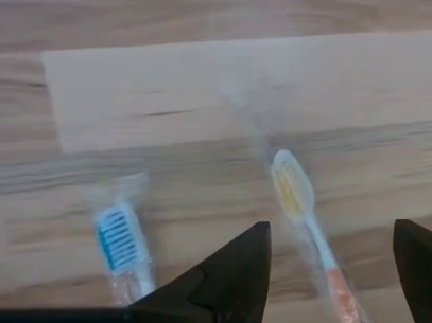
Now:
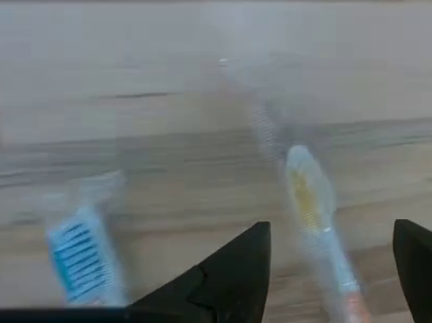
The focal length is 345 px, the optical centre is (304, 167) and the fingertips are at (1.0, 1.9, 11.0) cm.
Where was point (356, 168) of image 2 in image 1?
[332, 167]
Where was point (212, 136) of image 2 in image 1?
[216, 143]
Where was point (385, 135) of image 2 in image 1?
[356, 139]
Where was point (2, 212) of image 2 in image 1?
[61, 203]
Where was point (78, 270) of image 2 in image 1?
[116, 247]
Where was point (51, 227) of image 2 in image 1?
[96, 214]
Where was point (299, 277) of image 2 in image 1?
[291, 257]
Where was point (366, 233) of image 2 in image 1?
[346, 221]
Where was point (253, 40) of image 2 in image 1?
[248, 69]
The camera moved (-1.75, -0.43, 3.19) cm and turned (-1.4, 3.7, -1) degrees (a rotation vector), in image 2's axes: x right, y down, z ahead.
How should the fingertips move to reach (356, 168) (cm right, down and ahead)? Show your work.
In image 1: (332, 167)
Lens distortion: small
Corrected for the turn = (332, 167) rotated by (1.4, -3.7, 1) degrees = (310, 159)
Shift in x = 310 - 356 = -46 px
Pixels from centre = 310 - 304 = 6 px
Depth = (focal length * move right - pixels from centre * move ahead) / shift = (345 * (-1.75) - 6 * 3.19) / (-46) = (-603.75 - 19.14) / (-46) = -622.89 / (-46) = 13.5 cm
Right of the camera = (x - centre x) * depth / focal length = (356 - 304) * 13.5 / 345 = 2.0 cm
Down from the camera = (y - centre y) * depth / focal length = (168 - 167) * 13.5 / 345 = 0.0 cm
Offset = (right, down, depth) - fingertips = (2.0, 0.0, 13.5) - (1.0, 1.9, 11.0) = (1.0, -1.9, 2.5) cm
Between the fingers? no
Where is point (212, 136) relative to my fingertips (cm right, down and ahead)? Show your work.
In image 1: (216, 143)
Lens distortion: small
Corrected for the turn = (216, 143) rotated by (1.4, -3.7, 1) degrees = (192, 132)
Shift in x = 192 - 212 = -20 px
Pixels from centre = 192 - 304 = -112 px
Depth = (focal length * move right - pixels from centre * move ahead) / shift = (345 * (-1.75) - (-112) * 3.19) / (-20) = (-603.75 - (-357.28)) / (-20) = -246.47 / (-20) = 12.3 cm
Right of the camera = (x - centre x) * depth / focal length = (212 - 304) * 12.3 / 345 = -3.3 cm
Down from the camera = (y - centre y) * depth / focal length = (136 - 167) * 12.3 / 345 = -1.1 cm
Offset = (right, down, depth) - fingertips = (-3.3, -1.1, 12.3) - (1.0, 1.9, 11.0) = (-4.3, -3.0, 1.3) cm
Between the fingers? no
